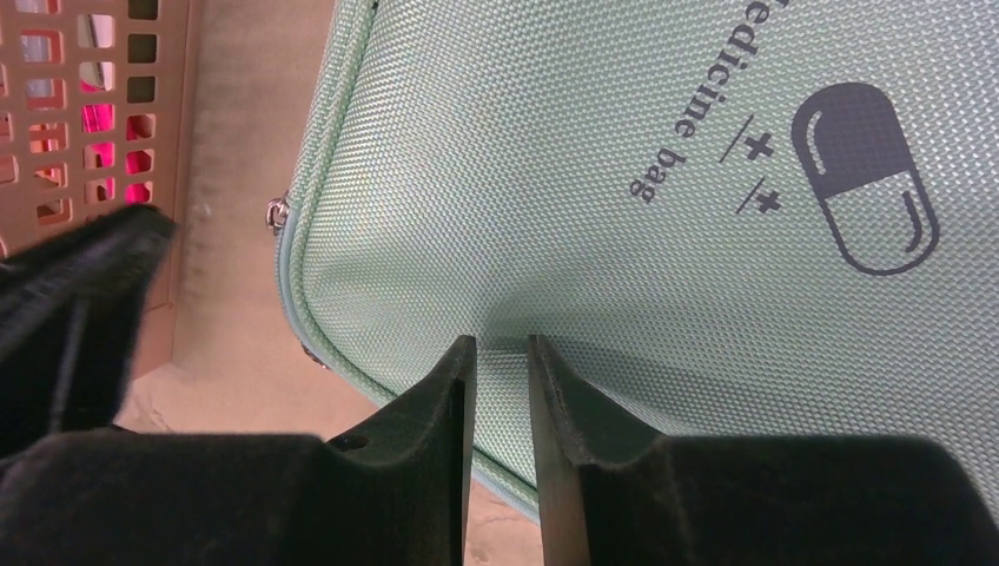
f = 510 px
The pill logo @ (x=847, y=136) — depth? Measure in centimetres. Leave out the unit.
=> 9.7
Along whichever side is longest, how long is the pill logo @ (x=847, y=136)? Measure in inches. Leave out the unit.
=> 1.5
